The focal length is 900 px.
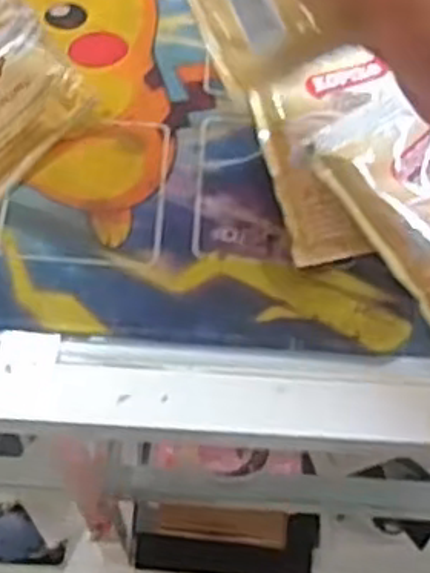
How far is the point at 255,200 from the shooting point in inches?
16.63

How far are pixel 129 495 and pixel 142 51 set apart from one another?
718 millimetres

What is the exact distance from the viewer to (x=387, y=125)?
41.3 centimetres

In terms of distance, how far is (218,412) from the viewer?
390 millimetres

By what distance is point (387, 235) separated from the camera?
40.3cm

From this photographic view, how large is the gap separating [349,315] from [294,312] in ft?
0.080

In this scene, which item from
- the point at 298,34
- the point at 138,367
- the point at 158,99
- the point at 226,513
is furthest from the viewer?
the point at 226,513

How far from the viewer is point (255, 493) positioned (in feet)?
3.549

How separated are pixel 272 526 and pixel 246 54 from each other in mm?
820

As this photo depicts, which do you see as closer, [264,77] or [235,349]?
[264,77]

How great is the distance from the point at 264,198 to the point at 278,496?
71.9 centimetres

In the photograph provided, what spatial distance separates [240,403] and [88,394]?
0.065 metres

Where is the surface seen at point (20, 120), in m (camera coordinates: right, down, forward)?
(-0.089, -0.076, 0.404)

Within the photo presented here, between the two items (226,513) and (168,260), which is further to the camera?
(226,513)

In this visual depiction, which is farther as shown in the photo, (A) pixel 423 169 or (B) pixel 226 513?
(B) pixel 226 513

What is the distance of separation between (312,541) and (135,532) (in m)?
0.208

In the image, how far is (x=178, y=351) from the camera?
1.301ft

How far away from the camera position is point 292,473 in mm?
1089

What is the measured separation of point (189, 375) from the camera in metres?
0.391

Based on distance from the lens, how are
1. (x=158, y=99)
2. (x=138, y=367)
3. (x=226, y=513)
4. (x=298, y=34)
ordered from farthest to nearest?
(x=226, y=513) → (x=158, y=99) → (x=138, y=367) → (x=298, y=34)

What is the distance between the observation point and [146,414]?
1.269 feet

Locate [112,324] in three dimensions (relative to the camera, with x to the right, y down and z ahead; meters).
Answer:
(-0.045, 0.017, 0.399)

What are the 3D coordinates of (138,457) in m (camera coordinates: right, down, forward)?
(-0.090, 0.199, 1.084)
